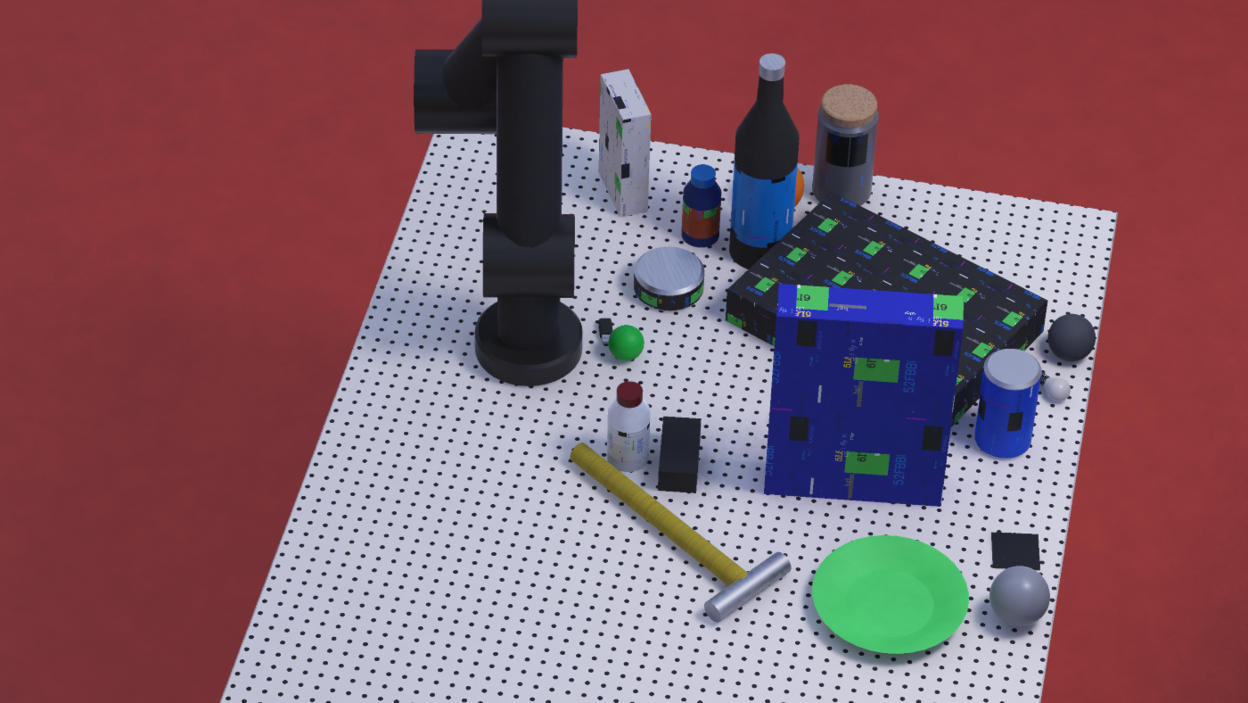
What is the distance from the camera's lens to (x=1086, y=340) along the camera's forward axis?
411.0 cm

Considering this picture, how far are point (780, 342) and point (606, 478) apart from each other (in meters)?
0.292

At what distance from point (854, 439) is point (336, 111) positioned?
1.763 meters

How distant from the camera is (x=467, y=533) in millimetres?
3930

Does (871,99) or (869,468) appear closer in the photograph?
(869,468)

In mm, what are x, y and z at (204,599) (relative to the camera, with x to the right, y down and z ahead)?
(-570, 336, 4728)

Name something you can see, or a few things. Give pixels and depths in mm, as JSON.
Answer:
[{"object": "jar", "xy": [845, 144], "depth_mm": 4244}, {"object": "bottle", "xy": [628, 428], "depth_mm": 3952}]

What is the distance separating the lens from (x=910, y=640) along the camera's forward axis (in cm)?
381.7

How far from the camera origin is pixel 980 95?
5.508 metres

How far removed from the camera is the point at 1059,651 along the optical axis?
15.397ft

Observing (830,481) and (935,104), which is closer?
(830,481)

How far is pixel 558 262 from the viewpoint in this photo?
3.986m

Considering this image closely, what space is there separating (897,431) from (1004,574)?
0.671 ft

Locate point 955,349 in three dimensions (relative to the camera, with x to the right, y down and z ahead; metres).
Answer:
(0.361, -0.002, 3.796)

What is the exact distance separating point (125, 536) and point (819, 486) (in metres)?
1.244

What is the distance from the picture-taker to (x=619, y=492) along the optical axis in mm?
3954

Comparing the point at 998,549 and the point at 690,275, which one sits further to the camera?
the point at 690,275

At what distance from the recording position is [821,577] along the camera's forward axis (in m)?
3.870
